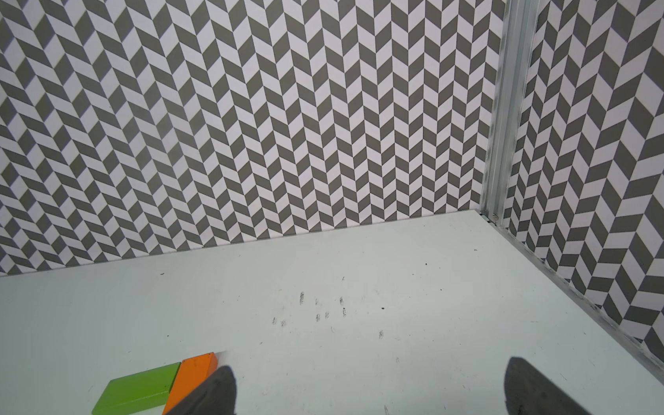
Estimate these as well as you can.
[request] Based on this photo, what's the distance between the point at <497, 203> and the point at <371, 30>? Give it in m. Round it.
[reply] 0.35 m.
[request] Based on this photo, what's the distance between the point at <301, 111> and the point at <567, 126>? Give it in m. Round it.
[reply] 0.37 m.
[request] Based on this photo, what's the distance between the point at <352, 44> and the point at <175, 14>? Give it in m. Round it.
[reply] 0.25 m.
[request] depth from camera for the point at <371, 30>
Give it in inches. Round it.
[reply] 16 in.
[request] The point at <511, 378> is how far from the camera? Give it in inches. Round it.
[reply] 3 in.
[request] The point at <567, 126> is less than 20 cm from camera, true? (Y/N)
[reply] N.
